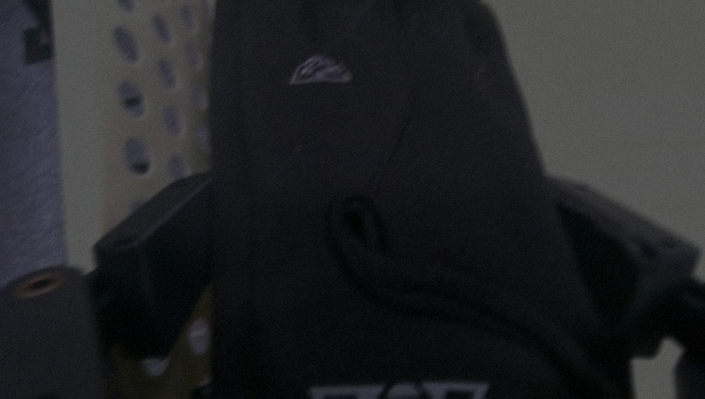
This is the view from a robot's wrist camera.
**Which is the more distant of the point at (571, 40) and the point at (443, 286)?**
The point at (571, 40).

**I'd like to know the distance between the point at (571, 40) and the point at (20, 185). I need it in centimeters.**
91.0 cm.

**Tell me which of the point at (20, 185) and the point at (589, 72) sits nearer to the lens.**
The point at (589, 72).

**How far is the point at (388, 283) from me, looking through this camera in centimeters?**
6.8 cm.

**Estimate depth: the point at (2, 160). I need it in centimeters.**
69.9 cm.

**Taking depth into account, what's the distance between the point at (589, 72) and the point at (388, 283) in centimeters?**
13.3 cm.

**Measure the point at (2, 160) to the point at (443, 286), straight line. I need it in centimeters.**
94.8 cm.

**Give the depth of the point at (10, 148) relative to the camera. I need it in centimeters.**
70.2 cm.

